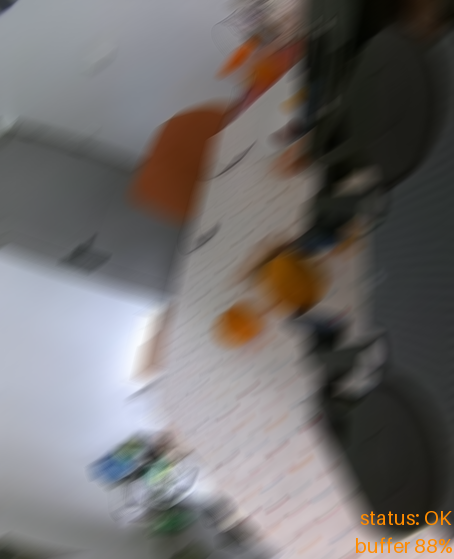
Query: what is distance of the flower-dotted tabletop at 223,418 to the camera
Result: 0.28 metres
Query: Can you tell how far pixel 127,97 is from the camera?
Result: 1.04 metres
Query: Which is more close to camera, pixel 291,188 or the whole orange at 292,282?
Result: the whole orange at 292,282
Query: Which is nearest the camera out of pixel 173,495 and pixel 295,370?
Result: pixel 295,370
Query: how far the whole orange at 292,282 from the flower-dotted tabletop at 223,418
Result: 0.22 metres
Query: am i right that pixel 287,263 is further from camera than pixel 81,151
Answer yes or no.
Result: no
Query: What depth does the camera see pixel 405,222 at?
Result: 0.05 metres
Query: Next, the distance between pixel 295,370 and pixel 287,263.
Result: 0.12 metres
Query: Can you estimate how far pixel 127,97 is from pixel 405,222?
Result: 1.50 metres
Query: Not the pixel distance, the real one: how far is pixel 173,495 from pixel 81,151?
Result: 2.37 metres
